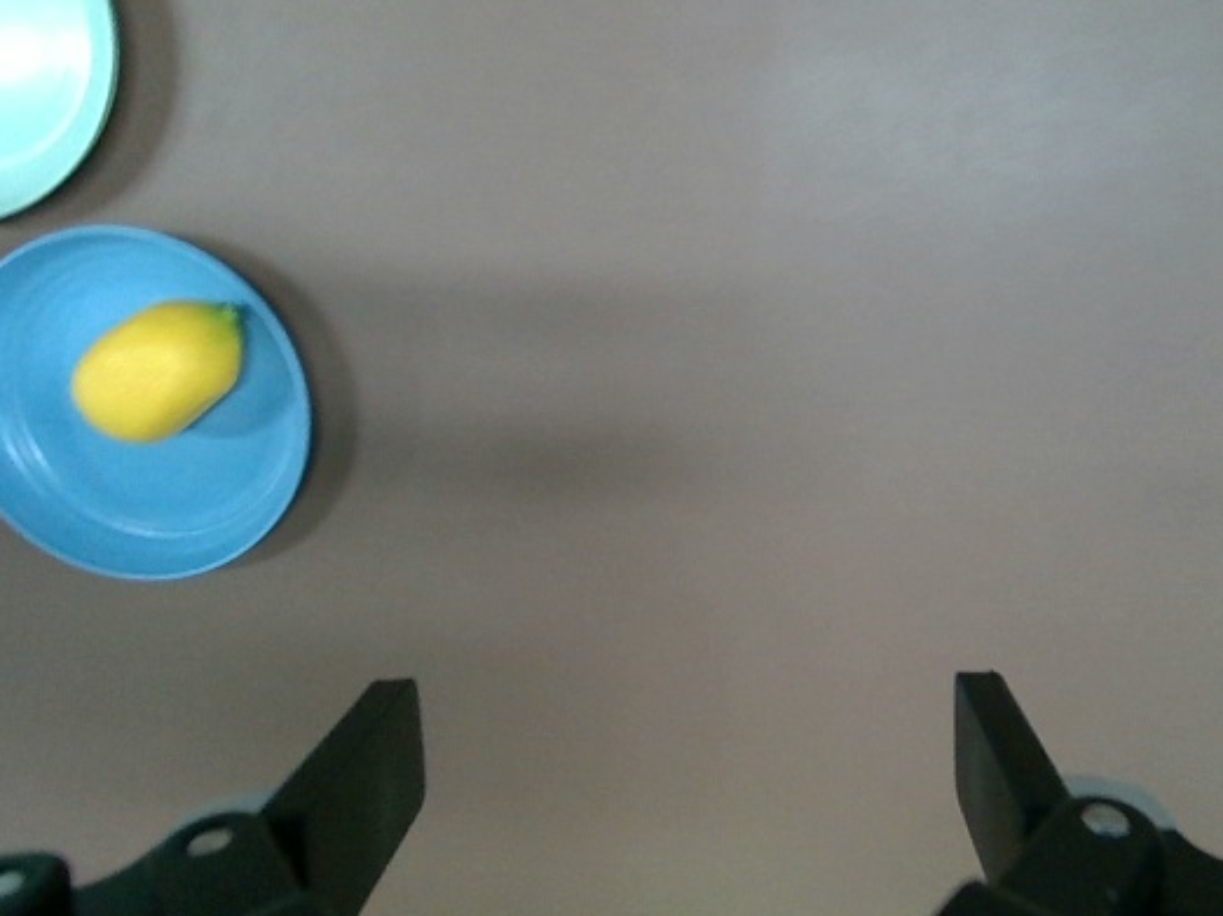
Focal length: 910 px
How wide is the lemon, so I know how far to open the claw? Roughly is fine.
6 cm
